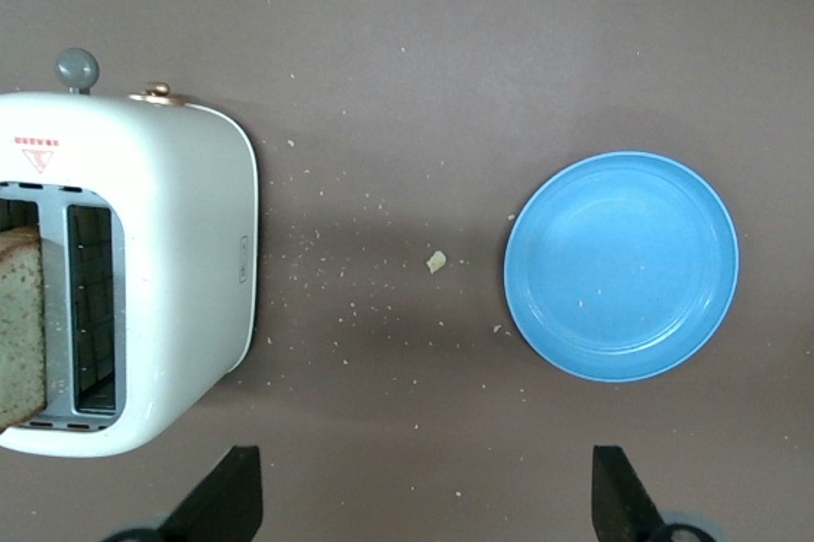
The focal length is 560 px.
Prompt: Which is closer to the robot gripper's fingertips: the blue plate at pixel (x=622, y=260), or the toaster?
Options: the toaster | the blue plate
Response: the toaster

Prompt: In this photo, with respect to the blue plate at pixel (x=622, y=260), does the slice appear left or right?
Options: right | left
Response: left

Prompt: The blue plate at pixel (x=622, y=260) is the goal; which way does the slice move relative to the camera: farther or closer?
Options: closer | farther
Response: farther

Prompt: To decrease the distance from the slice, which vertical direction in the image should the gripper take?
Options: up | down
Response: up

